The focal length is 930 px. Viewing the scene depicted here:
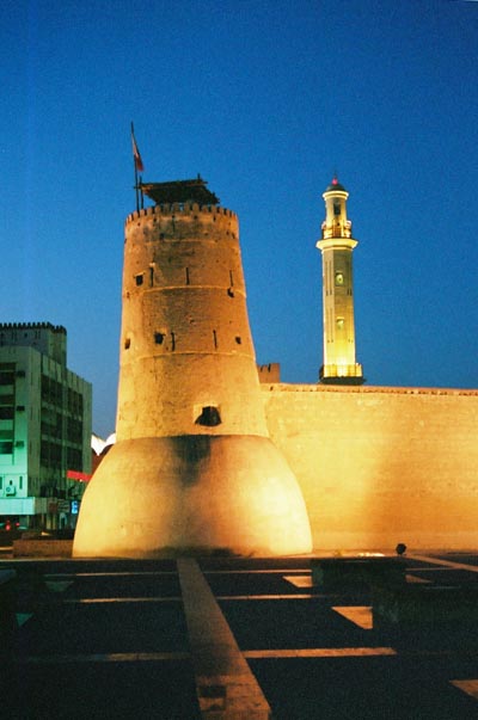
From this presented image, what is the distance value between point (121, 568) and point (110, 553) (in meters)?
3.50

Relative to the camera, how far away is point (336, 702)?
22.8ft

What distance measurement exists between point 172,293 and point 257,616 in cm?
1290

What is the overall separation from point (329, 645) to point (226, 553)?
11.9 metres

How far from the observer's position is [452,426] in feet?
90.5

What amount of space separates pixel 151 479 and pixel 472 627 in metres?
12.0

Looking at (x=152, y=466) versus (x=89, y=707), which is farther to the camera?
(x=152, y=466)

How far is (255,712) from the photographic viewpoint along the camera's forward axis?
6469 mm

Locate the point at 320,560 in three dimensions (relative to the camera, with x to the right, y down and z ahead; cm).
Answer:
(129, 317, 1475)

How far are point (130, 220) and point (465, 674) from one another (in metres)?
18.3

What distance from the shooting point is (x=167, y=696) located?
7.11 metres

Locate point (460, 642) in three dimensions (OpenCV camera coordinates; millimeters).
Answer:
(2273, 2904, 9586)

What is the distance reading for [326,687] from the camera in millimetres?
7453

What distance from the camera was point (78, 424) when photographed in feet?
192

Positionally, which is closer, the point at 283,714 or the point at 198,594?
the point at 283,714

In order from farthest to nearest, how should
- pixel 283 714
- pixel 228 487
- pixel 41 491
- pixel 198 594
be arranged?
pixel 41 491, pixel 228 487, pixel 198 594, pixel 283 714

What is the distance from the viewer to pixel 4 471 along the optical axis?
152 ft

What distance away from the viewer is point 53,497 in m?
50.7

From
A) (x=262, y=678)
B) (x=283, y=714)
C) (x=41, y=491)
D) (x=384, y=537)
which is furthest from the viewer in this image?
(x=41, y=491)

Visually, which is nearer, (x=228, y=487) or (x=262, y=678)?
(x=262, y=678)

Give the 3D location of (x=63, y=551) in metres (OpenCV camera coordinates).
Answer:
(-4.50, 4.92, 24.05)

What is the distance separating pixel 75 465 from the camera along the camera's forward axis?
57531 mm

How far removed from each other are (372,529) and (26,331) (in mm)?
33719
